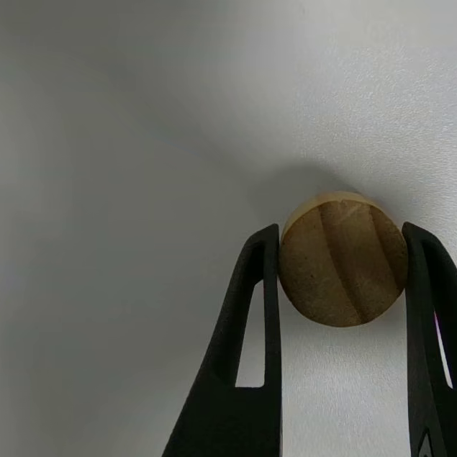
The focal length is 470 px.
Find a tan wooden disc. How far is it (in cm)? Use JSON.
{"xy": [342, 261], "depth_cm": 11.5}
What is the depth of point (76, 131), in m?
0.15
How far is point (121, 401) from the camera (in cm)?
16.8
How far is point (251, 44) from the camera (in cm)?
14.3
